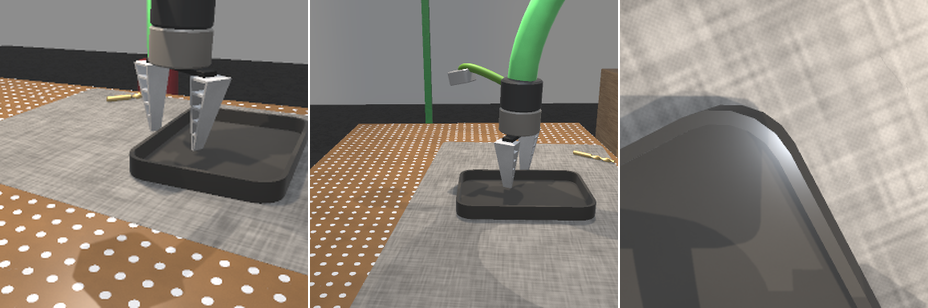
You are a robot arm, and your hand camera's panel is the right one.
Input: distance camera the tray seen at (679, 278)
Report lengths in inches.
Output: Depth: 7.2 inches.
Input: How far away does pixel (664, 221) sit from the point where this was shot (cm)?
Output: 17.9 centimeters.
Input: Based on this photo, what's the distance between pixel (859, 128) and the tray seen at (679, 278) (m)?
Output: I'd say 0.089 meters.
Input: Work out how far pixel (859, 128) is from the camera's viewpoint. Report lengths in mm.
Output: Depth: 167 millimeters.
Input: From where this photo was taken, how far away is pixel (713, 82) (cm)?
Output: Roughly 17.0 centimeters.
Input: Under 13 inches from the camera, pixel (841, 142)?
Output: yes
